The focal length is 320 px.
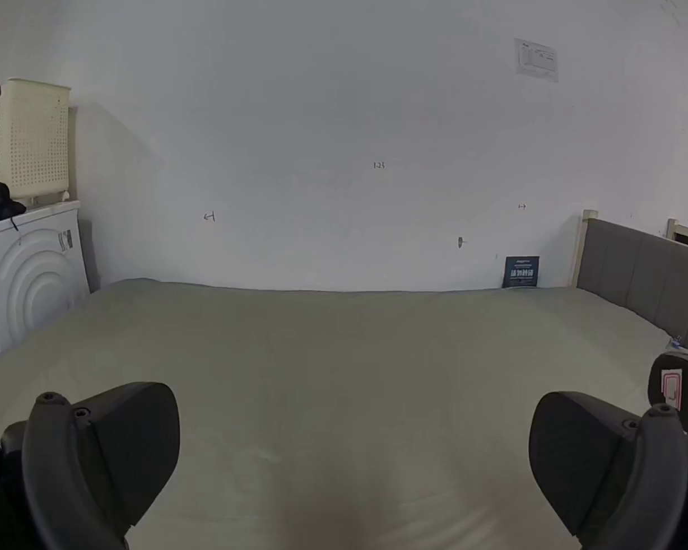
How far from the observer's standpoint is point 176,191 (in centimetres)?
109.1

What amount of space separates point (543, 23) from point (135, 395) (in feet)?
5.309

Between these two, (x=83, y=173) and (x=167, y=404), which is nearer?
(x=167, y=404)

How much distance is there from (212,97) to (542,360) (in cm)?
134.7

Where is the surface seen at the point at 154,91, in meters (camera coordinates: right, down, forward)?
(-0.753, -0.693, 0.959)

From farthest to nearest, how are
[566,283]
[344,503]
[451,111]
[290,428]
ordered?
[566,283]
[451,111]
[290,428]
[344,503]

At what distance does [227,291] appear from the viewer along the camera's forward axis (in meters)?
1.117

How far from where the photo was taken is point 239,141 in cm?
103.9

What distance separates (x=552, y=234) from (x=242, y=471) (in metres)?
1.381

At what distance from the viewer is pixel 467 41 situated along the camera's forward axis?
92.0 centimetres

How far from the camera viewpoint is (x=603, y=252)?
3.196 ft

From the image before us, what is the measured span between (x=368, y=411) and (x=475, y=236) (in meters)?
0.866

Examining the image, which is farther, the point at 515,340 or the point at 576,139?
the point at 576,139

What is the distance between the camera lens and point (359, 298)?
1.102m

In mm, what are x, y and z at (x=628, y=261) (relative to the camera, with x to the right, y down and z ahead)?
(1014, -20, 834)

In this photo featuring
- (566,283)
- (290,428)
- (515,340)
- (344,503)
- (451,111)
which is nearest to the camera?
(344,503)

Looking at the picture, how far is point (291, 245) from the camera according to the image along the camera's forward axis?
1.165 meters

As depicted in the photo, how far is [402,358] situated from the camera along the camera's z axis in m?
0.743

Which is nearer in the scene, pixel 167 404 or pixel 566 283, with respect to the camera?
pixel 167 404

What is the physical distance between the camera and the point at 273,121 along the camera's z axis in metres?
1.020

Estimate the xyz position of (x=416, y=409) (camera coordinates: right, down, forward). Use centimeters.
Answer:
(13.6, 26.2, 56.9)

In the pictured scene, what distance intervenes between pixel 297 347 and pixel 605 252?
46.20 inches

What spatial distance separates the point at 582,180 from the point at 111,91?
6.823 feet
